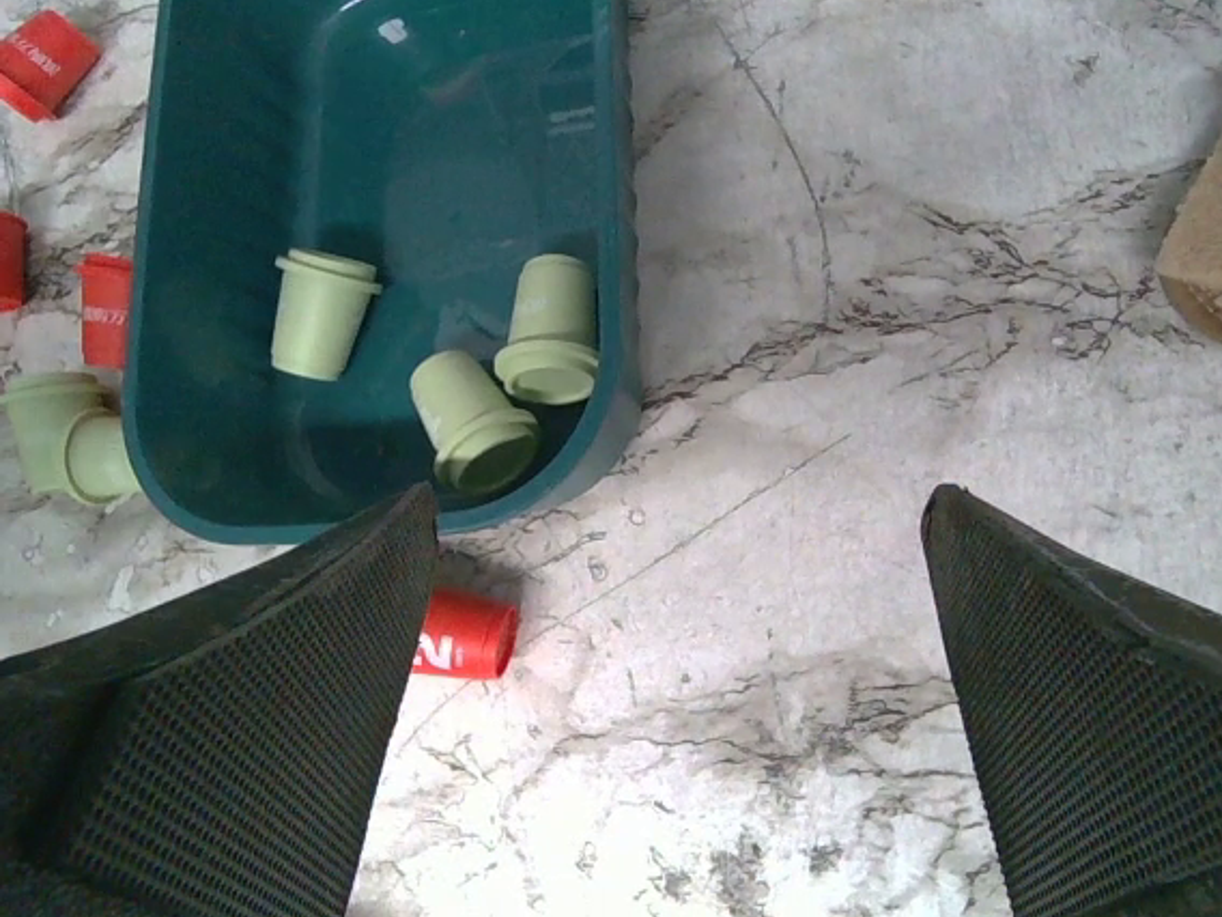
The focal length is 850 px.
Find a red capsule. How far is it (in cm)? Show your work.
Pixel: (463, 636)
Endpoints: (457, 676), (478, 595)
Span in the image = √((478 − 457)² + (676 − 595)²) = 84 px
Actual span ≈ 2.6 cm
Distance from the camera = focal length × actual span / span in the image = 850 × 2.6 / 84 = 26.3 cm
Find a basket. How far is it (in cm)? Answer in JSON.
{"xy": [614, 149], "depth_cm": 23.9}
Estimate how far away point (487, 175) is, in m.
0.320
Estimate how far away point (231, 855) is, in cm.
8.2
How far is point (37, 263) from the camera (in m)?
0.371
